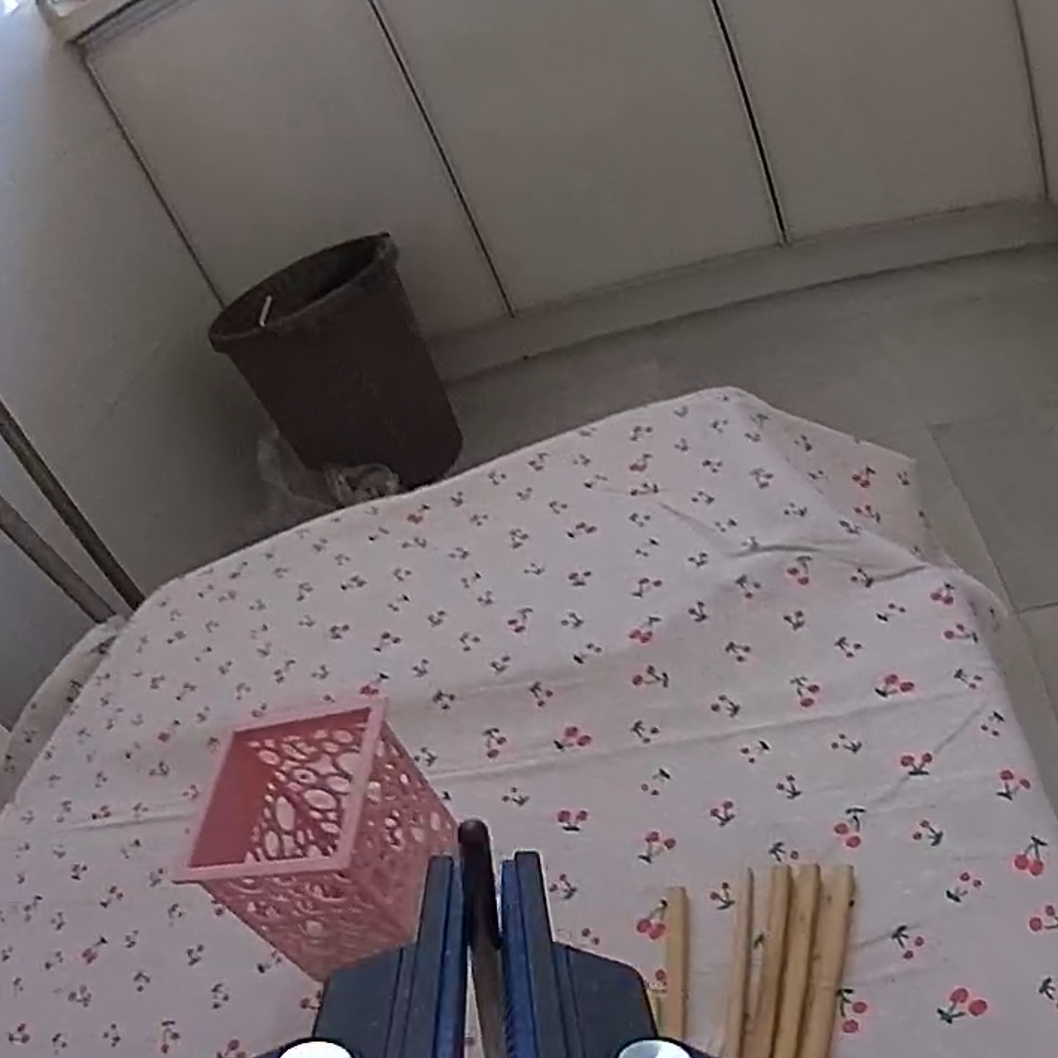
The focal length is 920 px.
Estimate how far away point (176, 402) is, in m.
1.131
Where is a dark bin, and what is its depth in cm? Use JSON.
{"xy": [321, 339], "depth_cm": 99.9}
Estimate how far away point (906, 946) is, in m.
0.298
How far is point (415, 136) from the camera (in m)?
1.061
